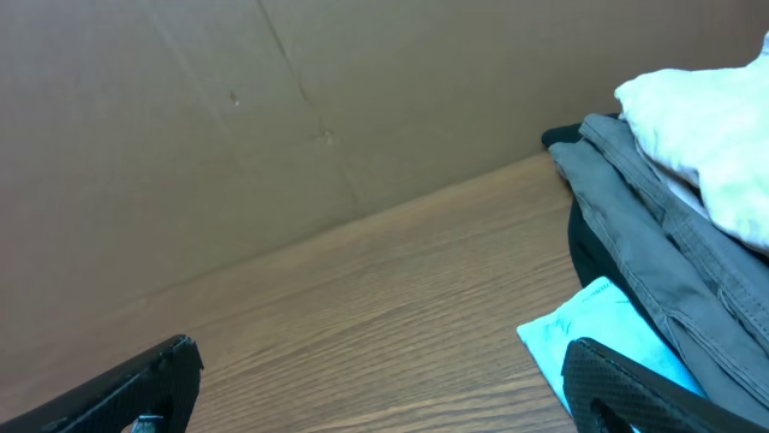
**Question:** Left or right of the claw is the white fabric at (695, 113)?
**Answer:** Pretty sure it's right.

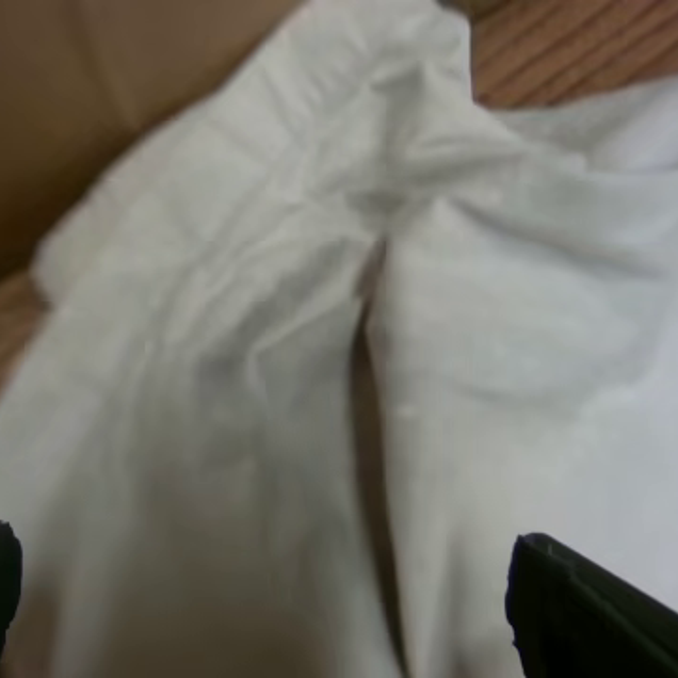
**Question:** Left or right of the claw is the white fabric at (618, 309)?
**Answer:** Pretty sure it's right.

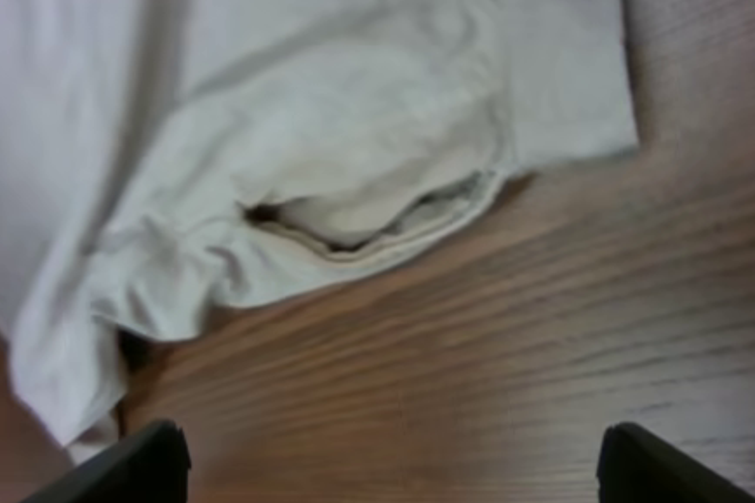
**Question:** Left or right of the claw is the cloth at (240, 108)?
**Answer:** Pretty sure it's left.

